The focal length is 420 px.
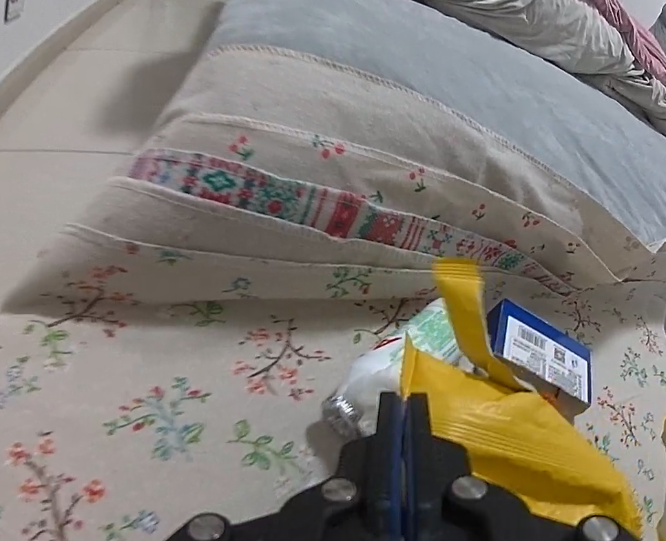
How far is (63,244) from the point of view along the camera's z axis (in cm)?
19.7

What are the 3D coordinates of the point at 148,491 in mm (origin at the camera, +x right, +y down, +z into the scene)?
(-91, 100, 167)

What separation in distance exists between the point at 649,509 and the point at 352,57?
0.40m

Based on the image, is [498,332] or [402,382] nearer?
[402,382]

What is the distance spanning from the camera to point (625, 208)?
1.185 ft

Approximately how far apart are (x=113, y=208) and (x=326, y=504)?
184 mm

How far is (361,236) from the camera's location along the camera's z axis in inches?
9.16

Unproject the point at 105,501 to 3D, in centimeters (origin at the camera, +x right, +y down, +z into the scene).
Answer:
(-11.2, 10.2, 15.5)

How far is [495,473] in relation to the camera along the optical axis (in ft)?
0.38

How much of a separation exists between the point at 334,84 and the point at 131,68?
1131 mm

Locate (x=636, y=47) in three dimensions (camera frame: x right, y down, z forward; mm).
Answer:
(936, -762, 973)

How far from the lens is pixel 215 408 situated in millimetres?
206

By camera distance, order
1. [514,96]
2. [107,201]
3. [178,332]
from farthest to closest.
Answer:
[514,96]
[178,332]
[107,201]

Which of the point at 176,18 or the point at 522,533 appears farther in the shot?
the point at 176,18

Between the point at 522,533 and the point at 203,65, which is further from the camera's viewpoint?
the point at 203,65

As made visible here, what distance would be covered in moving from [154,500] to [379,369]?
0.13 metres

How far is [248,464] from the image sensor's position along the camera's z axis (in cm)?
19.2

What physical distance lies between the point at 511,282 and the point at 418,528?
0.28 m

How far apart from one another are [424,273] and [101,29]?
1.59m

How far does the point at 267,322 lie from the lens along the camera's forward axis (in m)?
0.25

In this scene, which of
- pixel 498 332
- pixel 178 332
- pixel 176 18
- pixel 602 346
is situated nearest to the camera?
pixel 178 332

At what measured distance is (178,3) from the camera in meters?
1.54

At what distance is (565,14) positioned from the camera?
2.770 feet
